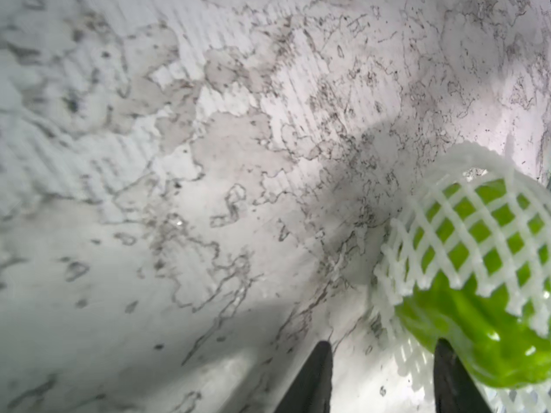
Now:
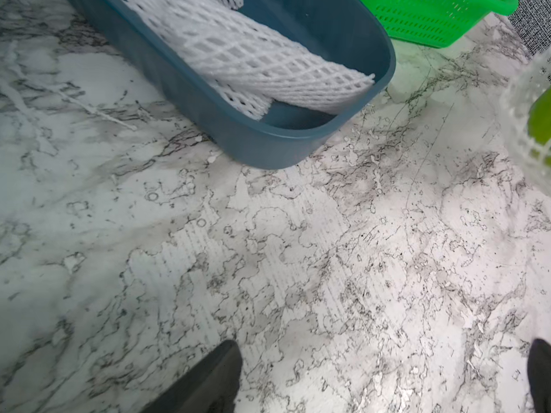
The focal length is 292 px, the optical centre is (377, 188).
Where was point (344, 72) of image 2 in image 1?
out of view
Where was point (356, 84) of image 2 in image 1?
out of view
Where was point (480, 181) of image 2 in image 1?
[480, 23]
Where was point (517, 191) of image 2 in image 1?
[507, 55]
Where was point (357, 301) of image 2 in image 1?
[337, 117]
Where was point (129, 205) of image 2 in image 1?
out of view
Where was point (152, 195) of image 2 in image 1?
out of view
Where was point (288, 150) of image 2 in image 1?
out of view
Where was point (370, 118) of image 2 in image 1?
out of view
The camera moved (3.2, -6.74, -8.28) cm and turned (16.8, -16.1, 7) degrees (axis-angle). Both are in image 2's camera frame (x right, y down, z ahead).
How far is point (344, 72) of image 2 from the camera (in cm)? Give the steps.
In image 1: out of view, so can't triangulate
Depth ≈ 20.4 cm
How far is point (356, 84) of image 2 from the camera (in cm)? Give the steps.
In image 1: out of view, so can't triangulate
Depth ≈ 21.2 cm
